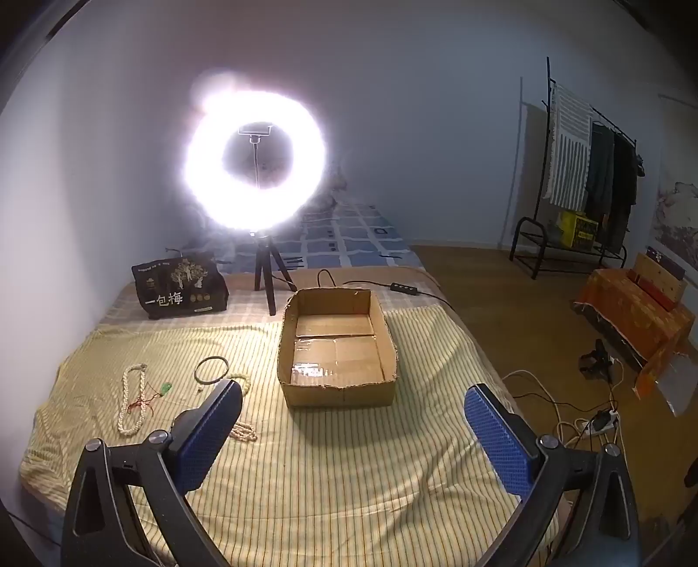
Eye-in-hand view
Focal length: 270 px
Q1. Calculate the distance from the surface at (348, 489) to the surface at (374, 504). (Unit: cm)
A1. I'd say 4.0 centimetres.

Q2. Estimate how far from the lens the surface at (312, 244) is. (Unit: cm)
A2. I'd estimate 103.7 centimetres.

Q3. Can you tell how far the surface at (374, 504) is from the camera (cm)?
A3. Close to 25.8 centimetres.

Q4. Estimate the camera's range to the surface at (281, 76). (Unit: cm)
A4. It's about 121.7 centimetres away.

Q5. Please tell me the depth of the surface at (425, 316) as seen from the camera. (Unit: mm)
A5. Estimated at 585 millimetres.

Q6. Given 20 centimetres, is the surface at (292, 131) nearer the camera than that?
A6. No.

